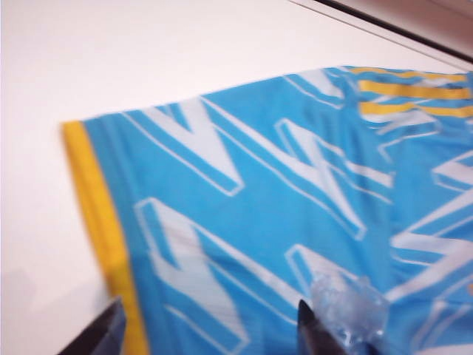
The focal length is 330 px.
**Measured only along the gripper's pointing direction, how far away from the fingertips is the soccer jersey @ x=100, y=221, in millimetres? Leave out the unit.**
84

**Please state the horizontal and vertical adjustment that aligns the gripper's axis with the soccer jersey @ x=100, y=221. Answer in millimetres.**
69 left and 30 down

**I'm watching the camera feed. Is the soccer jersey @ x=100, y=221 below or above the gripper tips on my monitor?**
above

